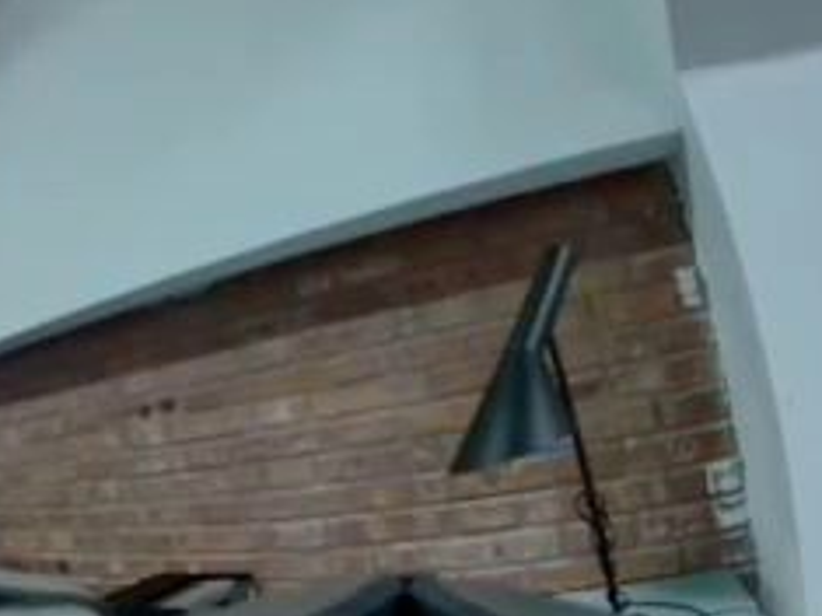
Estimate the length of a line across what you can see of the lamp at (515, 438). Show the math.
True span: about 13.3 cm
Opposite edges: (459, 447), (580, 428)
Apparent span = sqrt((580 - 459)^2 + (447 - 428)^2) = 122 px
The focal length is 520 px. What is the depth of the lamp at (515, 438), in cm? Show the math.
Distance = focal length * true span / apparent span = 520 * 13.3 / 122 = 56.7 cm
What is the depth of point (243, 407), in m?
0.97
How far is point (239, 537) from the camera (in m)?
0.94
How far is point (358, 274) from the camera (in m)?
0.93
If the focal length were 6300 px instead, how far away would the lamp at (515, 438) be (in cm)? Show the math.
Distance = focal length * true span / apparent span = 6300 * 13.3 / 122 = 686.8 cm
